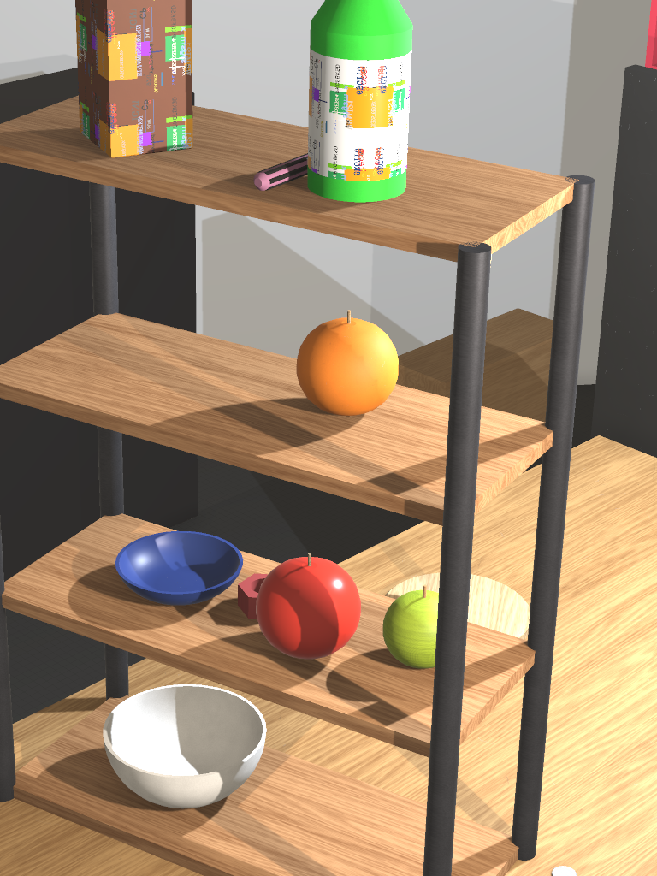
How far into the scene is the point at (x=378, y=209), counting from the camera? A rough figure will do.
127 cm.
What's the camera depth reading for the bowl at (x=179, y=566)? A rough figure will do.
159 cm.
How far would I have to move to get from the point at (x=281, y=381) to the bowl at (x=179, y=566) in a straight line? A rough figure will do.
21 cm.
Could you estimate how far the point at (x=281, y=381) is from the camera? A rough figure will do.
148 cm.
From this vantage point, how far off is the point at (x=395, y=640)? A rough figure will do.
144 cm.
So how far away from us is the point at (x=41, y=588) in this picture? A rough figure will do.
156 cm.
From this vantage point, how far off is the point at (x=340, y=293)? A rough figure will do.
398 cm.
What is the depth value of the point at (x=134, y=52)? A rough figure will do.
133 cm.
